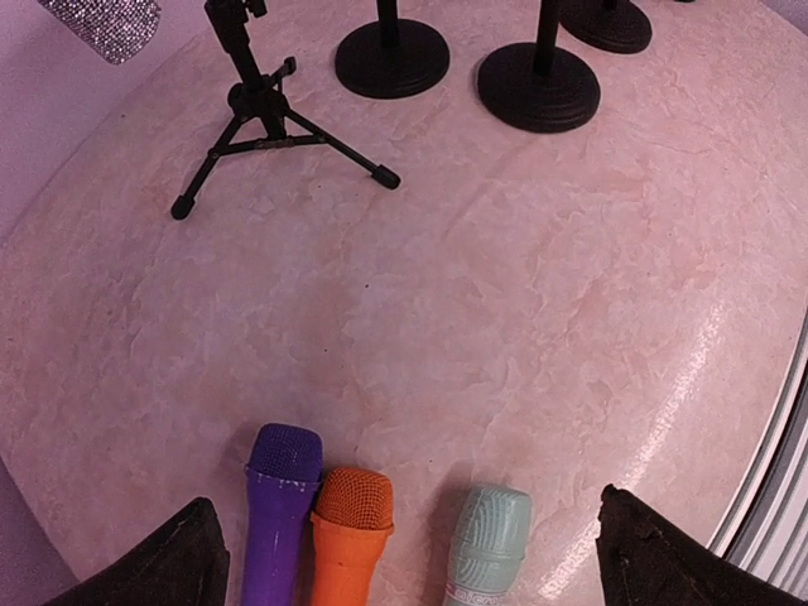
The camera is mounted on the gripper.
**If the tripod stand at (256,97) were slid straight up to the top edge of the photo, would it still be in the right half? Return JSON.**
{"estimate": "no"}

**Which direction, right or left, do you sweep the mint-green microphone to get it farther from the gripper, as the camera sees it? Return JSON.**
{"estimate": "right"}

